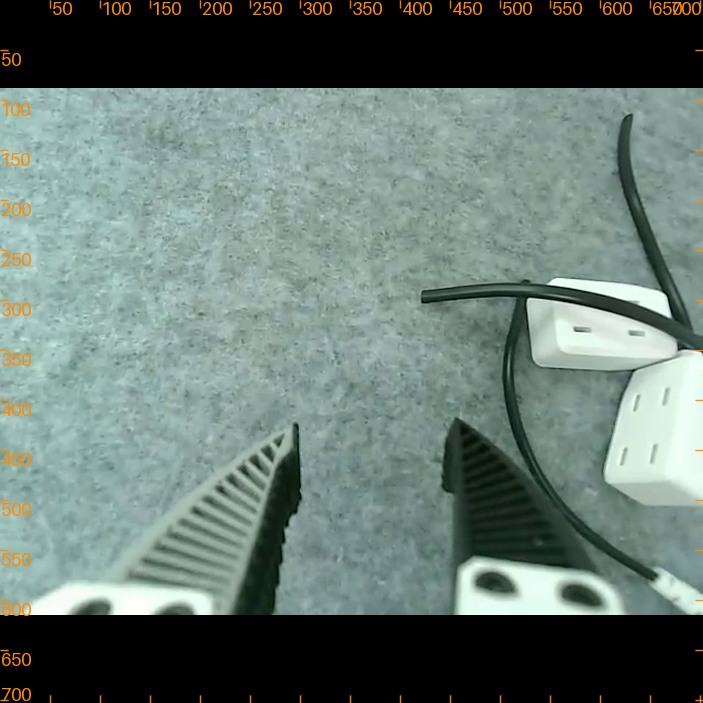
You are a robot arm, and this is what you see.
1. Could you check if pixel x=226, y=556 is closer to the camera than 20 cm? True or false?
True.
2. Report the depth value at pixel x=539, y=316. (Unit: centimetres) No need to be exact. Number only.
16
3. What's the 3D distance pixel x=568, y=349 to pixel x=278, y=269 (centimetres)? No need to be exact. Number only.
9
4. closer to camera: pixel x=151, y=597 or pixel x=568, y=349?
pixel x=151, y=597
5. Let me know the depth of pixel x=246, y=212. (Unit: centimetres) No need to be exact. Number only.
16
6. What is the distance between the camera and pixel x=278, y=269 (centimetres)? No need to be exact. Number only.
16
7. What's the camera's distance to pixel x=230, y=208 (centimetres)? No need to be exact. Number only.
16
